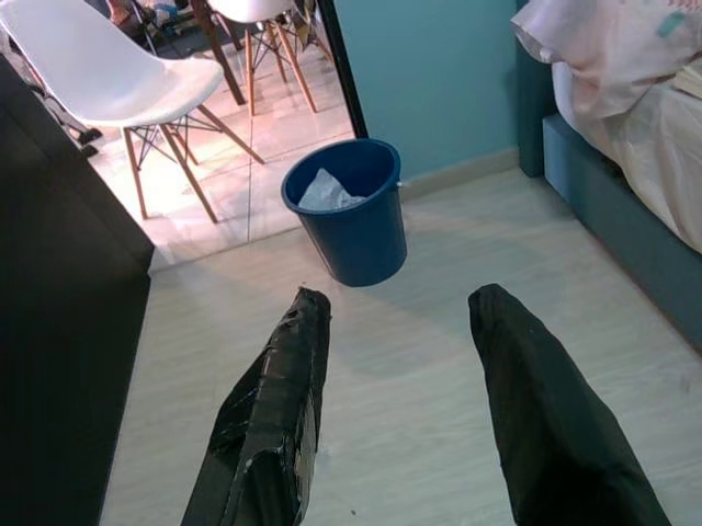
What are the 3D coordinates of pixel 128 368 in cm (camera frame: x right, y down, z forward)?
(-54.2, 25.1, 107.5)

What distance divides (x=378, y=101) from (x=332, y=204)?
293 mm

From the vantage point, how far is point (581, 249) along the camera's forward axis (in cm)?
104.0

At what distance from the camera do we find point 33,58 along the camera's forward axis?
1215 millimetres

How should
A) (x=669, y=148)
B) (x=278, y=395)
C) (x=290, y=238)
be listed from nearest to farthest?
1. (x=278, y=395)
2. (x=669, y=148)
3. (x=290, y=238)

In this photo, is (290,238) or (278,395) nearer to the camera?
(278,395)

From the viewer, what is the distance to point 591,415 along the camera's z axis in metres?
0.065

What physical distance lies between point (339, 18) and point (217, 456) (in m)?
1.099

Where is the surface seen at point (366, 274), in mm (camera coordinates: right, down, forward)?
(29, 26, 1098)

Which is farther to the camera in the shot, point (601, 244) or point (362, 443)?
point (601, 244)

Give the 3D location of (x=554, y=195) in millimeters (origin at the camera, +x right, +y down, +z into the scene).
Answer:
(527, -181, 1185)

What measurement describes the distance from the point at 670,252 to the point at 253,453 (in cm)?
92.9

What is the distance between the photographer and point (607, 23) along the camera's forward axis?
74.0cm

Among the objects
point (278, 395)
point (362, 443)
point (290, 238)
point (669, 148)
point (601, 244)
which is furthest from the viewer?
point (290, 238)

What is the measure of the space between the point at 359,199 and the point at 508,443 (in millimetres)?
1110

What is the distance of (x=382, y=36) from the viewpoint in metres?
1.038

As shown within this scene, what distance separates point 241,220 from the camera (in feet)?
4.732

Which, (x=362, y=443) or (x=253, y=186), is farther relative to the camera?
(x=253, y=186)

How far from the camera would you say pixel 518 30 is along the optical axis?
0.958m

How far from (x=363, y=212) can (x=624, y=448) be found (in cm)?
90.1

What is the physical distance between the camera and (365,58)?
1065 mm

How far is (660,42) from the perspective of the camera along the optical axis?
699 millimetres

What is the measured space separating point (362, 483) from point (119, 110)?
123.3 centimetres
